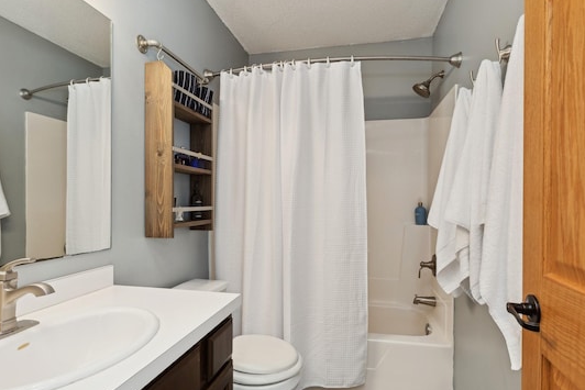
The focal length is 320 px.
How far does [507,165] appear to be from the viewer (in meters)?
1.03

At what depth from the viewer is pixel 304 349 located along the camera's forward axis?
6.10ft

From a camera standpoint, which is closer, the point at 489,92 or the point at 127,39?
the point at 489,92

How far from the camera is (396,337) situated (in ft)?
6.31

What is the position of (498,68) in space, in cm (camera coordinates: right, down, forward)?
(76, -46, 119)

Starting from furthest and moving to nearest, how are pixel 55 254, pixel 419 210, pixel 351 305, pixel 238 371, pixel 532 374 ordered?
pixel 419 210 → pixel 351 305 → pixel 238 371 → pixel 55 254 → pixel 532 374

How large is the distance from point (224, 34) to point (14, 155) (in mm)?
1799

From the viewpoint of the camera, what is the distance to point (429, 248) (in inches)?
97.3

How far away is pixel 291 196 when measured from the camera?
1.87 metres

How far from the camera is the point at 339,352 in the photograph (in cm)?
182

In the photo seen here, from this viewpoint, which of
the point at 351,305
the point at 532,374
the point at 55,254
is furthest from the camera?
the point at 351,305

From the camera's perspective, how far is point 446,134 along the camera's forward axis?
6.44ft

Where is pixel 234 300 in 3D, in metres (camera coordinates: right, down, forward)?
(-0.20, 0.36, 1.10)

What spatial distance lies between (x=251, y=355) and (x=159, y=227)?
2.42 feet

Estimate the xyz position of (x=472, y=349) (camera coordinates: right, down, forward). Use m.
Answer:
(0.89, 0.77, 1.57)

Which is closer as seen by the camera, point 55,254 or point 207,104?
point 55,254

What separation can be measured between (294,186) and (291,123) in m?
0.37

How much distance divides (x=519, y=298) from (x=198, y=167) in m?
1.56

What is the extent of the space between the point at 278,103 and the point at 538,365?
1684 millimetres

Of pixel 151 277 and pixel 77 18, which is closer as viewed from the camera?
pixel 77 18

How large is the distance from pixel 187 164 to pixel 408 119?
5.83ft

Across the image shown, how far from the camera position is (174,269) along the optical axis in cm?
175

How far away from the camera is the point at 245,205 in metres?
1.97
